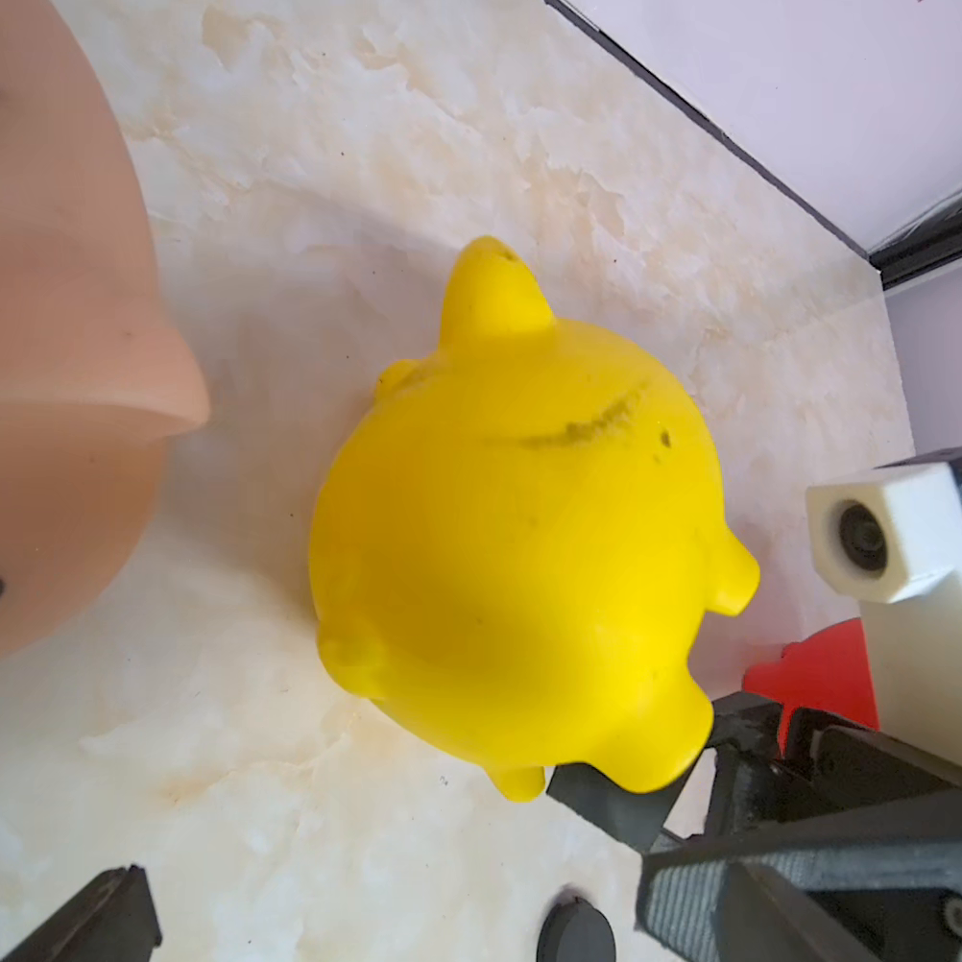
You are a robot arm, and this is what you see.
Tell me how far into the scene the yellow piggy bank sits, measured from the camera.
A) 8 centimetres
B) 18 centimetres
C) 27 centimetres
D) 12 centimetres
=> D
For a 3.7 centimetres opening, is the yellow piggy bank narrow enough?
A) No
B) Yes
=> A
